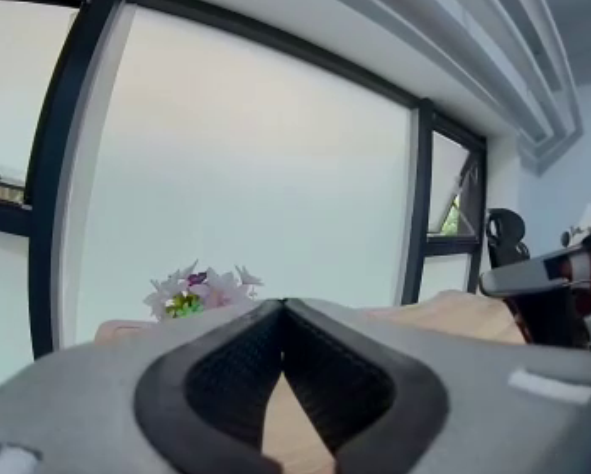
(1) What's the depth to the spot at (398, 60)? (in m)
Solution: Around 0.946 m.
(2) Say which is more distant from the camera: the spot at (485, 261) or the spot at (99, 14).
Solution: My answer is the spot at (485, 261).
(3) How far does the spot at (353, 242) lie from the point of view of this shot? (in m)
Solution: The spot at (353, 242) sits about 1.259 m away.
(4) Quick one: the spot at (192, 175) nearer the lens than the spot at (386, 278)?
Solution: Yes
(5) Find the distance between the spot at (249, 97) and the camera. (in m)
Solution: It's 0.892 m away.
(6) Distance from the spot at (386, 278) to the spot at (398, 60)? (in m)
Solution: Close to 1.136 m.
